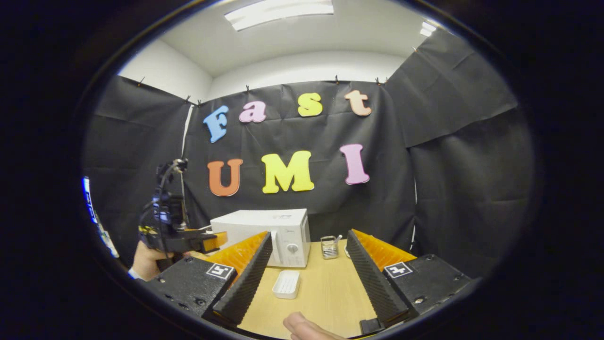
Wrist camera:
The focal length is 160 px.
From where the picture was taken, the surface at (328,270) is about 19 in away.
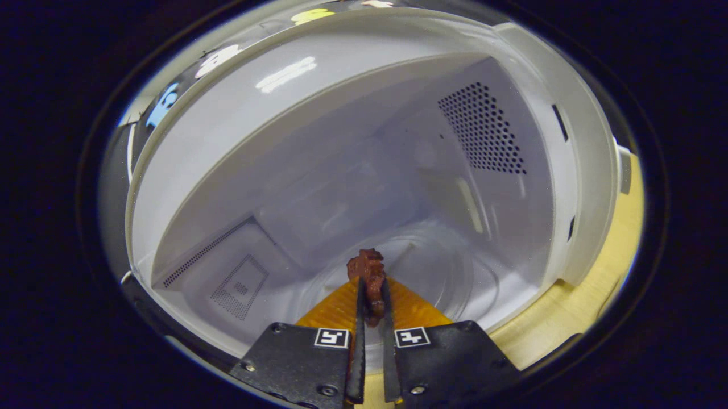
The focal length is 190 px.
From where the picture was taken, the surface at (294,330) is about 2 in away.
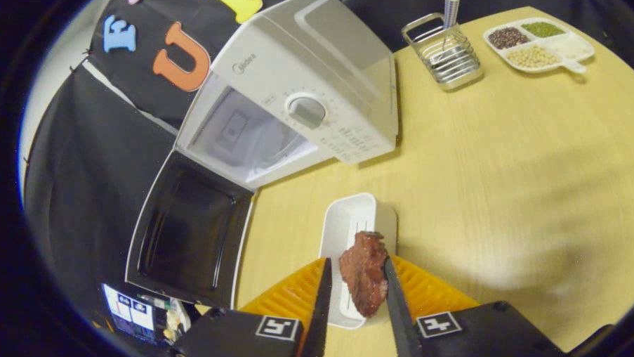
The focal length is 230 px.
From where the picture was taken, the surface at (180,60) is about 25 in away.
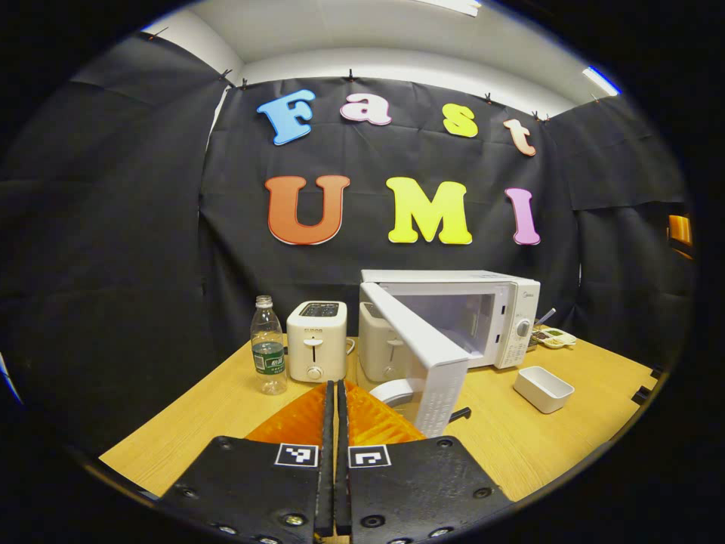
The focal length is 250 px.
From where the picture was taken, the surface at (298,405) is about 4 in away.
